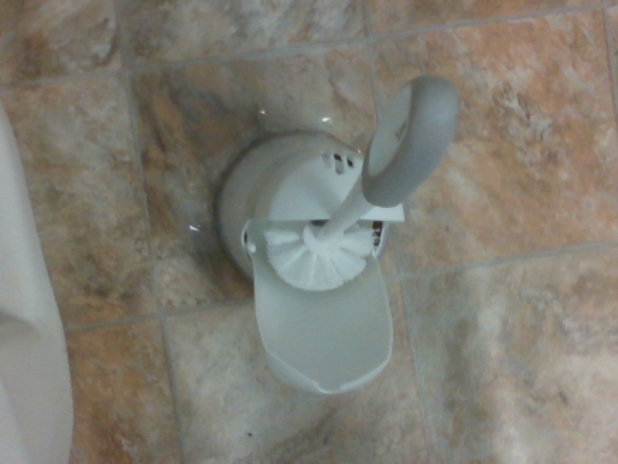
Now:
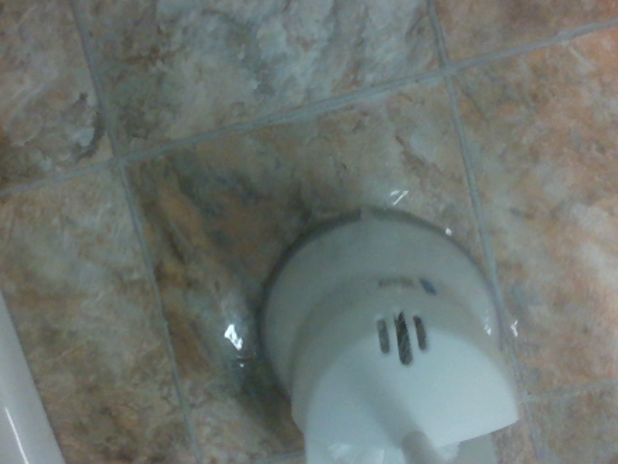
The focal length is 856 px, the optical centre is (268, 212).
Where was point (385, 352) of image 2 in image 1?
[327, 167]
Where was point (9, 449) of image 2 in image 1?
[13, 276]
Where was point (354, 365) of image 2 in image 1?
[304, 169]
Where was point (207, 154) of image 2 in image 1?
[193, 74]
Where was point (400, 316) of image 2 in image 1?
[336, 153]
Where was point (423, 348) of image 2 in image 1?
[349, 162]
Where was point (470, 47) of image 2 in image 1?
[386, 24]
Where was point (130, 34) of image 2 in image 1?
out of view
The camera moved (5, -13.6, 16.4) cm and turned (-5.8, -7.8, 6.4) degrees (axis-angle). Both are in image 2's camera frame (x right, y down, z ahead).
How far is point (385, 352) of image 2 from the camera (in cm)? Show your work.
Match in image 1: (327, 167)
Lens distortion: small
Without the rotation = (327, 167) rotated by (5.8, 7.8, -6.4) degrees = (437, 65)
Disparity in y = 65 - 352 = -287 px
Pixels from centre = 65 - 212 = -147 px
Depth = (focal length · move down - pixels from centre · move ahead) / disparity = (856 · (-13.6) - (-147) · 16.4) / (-287) = (-11641.6 - (-2410.8)) / (-287) = -9230.8 / (-287) = 32.2 cm
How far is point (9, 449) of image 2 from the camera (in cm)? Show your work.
Match in image 1: (13, 276)
Lens distortion: small
Without the rotation = (13, 276) rotated by (5.8, 7.8, -6.4) degrees = (140, 209)
Disparity in y = 209 - 449 = -240 px
Pixels from centre = 209 - 212 = -3 px
Depth = (focal length · move down - pixels from centre · move ahead) / disparity = (856 · (-13.6) - (-3) · 16.4) / (-240) = (-11641.6 - (-49.2)) / (-240) = -11592.4 / (-240) = 48.3 cm
